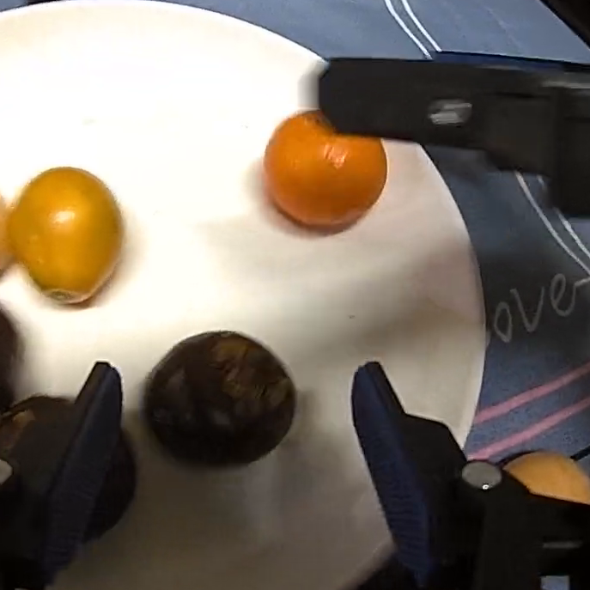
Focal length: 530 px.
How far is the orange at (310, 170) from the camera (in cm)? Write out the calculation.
Physical span: about 4.4 cm
Opposite edges: (265, 151), (377, 200)
Span in pixels = sqrt((377 - 265)^2 + (200 - 151)^2) = 122 px
Depth = focal length * physical span / span in pixels = 530 * 4.4 / 122 = 19.1 cm
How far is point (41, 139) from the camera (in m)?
0.208
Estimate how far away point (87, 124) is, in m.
0.217
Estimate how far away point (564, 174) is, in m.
0.074
